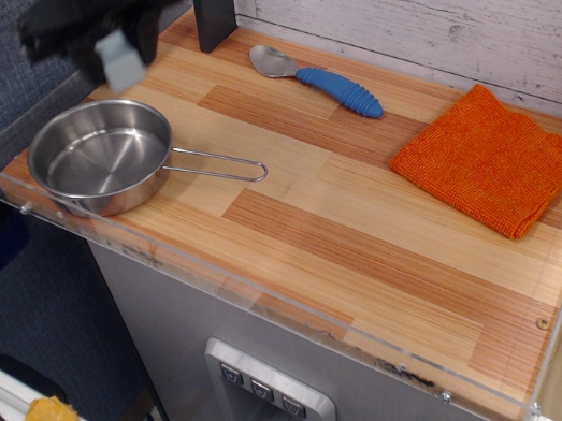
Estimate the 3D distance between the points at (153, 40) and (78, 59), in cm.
4.9
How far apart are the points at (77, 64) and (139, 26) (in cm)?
4.3
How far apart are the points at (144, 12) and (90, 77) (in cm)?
5.5
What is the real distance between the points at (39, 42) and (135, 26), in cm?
5.5
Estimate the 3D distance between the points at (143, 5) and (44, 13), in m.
0.056
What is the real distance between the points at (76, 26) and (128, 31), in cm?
4.6
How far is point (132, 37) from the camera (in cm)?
42.4
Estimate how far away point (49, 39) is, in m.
0.379
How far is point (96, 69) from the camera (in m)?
0.402
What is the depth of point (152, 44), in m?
0.416
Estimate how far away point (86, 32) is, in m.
0.385
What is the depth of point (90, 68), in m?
0.398
